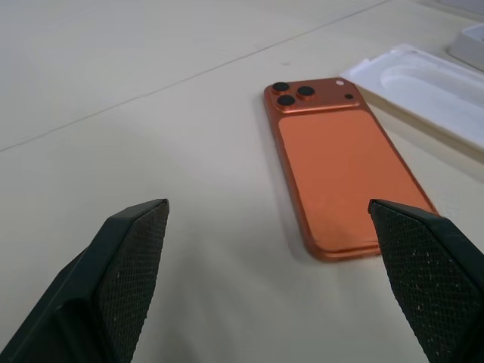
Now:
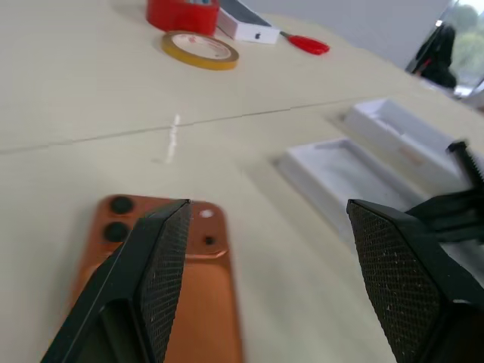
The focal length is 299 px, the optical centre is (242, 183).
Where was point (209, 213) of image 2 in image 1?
[342, 82]
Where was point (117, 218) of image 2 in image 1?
[281, 93]
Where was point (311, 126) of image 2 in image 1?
[407, 13]
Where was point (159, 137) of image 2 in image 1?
[281, 48]
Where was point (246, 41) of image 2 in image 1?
out of view
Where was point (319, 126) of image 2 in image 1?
[414, 11]
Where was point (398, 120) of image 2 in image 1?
out of view
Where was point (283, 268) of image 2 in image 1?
[408, 110]
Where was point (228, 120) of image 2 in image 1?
[329, 25]
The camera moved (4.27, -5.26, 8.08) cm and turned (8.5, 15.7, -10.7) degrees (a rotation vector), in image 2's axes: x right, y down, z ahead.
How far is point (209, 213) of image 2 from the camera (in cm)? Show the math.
In image 1: (342, 82)
Lens distortion: small
With the camera's turn undone = (342, 82) rotated by (-8.5, -15.7, 10.7) degrees = (266, 145)
Disparity in y = 145 − 213 = -68 px
Pixels from centre = 145 − 183 = -38 px
Depth = (focal length × move down − pixels from centre × move ahead) / disparity = (299 × (-5.26) − (-38) × 8.08) / (-68) = (-1572.74 − (-307.04)) / (-68) = -1265.7 / (-68) = 18.6 cm
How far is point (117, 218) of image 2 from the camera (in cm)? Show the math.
In image 1: (281, 93)
Lens distortion: small
With the camera's turn undone = (281, 93) rotated by (-8.5, -15.7, 10.7) degrees = (210, 141)
Disparity in x = 210 − 117 = 93 px
Pixels from centre = 210 − 242 = -32 px
Depth = (focal length × move right − pixels from centre × move ahead) / disparity = (299 × 4.27 − (-32) × 8.08) / 93 = (1276.73 − (-258.56)) / 93 = 1535.29 / 93 = 16.5 cm
